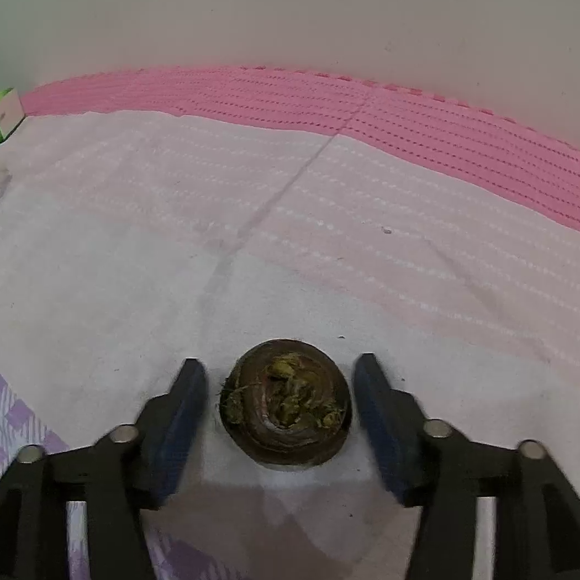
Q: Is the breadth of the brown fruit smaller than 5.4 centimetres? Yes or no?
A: yes
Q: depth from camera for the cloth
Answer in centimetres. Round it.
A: 17 centimetres
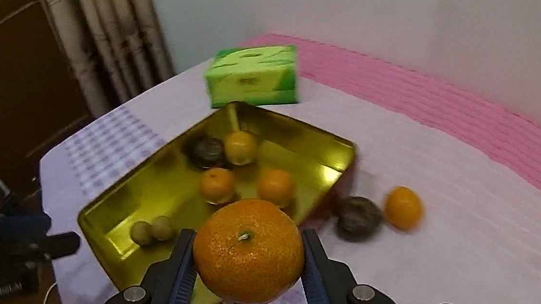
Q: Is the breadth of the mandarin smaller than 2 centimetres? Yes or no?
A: no
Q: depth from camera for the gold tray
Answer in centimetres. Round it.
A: 29 centimetres
